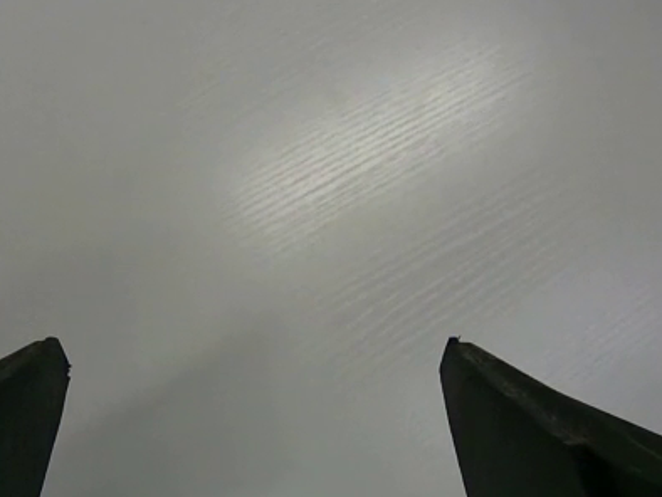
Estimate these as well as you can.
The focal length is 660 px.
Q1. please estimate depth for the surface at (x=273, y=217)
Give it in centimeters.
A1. around 31 cm

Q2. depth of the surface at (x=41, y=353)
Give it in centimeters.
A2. around 13 cm

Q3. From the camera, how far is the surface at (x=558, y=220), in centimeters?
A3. around 34 cm

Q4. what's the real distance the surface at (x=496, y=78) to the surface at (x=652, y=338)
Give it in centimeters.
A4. around 16 cm

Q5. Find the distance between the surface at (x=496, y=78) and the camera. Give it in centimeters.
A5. around 34 cm

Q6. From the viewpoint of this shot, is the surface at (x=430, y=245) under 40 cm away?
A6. yes

